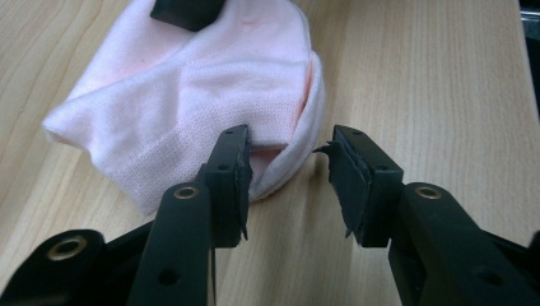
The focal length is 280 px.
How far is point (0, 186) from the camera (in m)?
0.122
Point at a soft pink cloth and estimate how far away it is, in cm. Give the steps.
Position in the image: (175, 84)
Edges: (59, 106), (322, 106)
Size in the image = 322 - 59 = 263 px
Physical size ≈ 8.2 cm
Distance = focal length * physical size / size in the image = 280 * 8.2 / 263 = 8.7 cm
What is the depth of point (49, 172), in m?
0.123
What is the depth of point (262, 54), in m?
0.099
